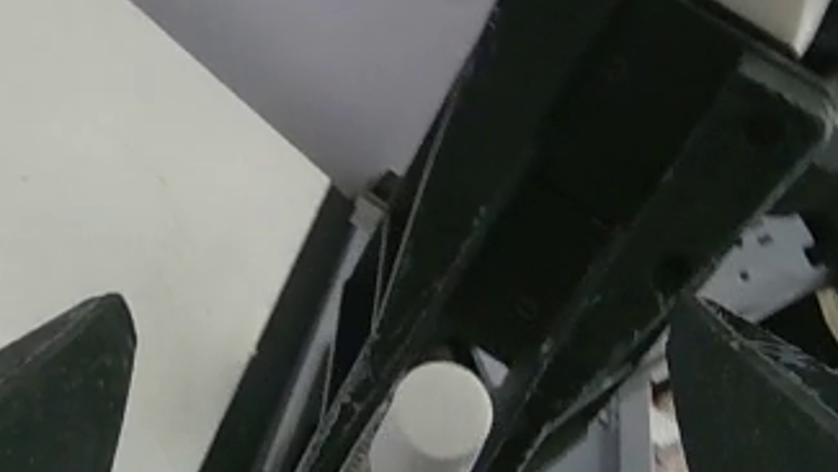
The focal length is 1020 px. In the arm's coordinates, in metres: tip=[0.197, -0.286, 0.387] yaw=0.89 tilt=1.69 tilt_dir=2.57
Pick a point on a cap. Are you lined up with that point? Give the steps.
Cap: pixel (429, 432)
Going straight down, the gripper lands: below the image
Error right in the image: about 0.016 m
Error up in the image: about -0.007 m (measured in the arm's xy plane; from this camera angle, the point appears above the landing spot)
Image right, in the arm's axes = (cos(yaw), sin(yaw)) = (cos(0.89), sin(0.89)) = (0.629, 0.777)
Image up, in the arm's axes = (-sin(yaw), cos(yaw)) = (-0.777, 0.629)
Move = error right * image right + error up * image up = 0.016 * (0.629, 0.777) + (-0.007) * (-0.777, 0.629) = (0.016, 0.008) m
Target = tip + move = (0.197, -0.286) + (0.016, 0.008) = (0.213, -0.278) m
Distance to move = sqrt(0.016^2 + 0.008^2) = 0.018 m
Lined up (within 0.02 m)? 0.018 < 0.02, so yes
